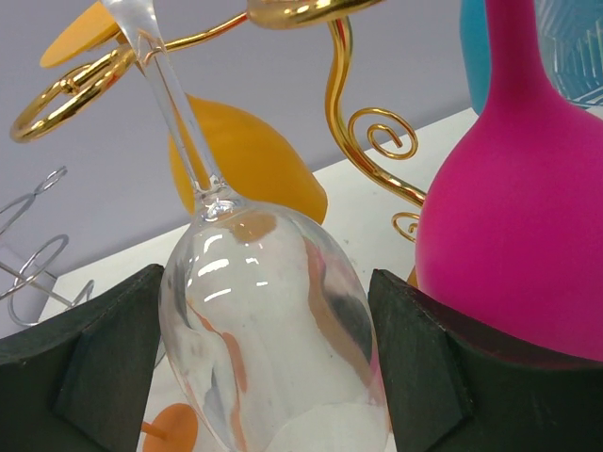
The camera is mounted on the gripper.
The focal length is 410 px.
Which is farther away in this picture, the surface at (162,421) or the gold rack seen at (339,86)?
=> surface at (162,421)
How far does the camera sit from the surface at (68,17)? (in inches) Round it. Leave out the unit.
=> 18
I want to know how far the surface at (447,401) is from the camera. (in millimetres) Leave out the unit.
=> 84
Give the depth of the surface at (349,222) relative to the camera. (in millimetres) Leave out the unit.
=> 520
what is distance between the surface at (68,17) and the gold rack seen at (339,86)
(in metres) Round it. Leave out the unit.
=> 0.42
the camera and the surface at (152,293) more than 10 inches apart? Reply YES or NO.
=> NO.
